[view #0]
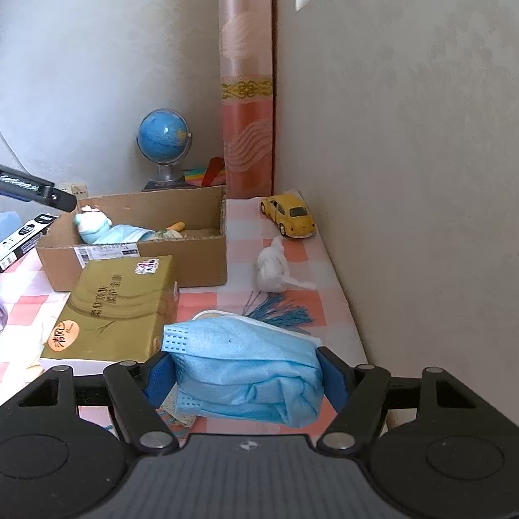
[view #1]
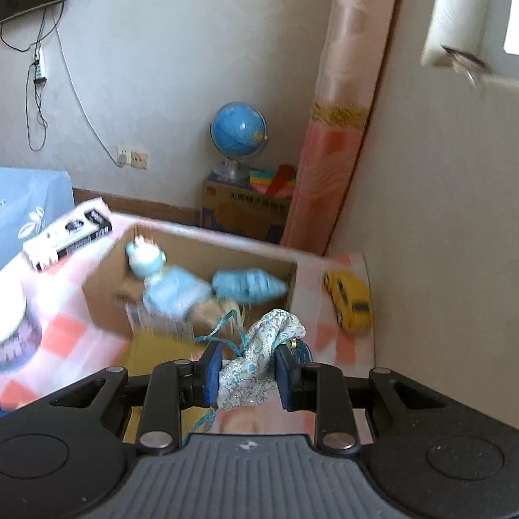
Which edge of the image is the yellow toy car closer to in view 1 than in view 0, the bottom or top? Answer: bottom
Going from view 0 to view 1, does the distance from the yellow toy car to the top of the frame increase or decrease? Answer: increase
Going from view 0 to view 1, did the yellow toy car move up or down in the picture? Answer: down
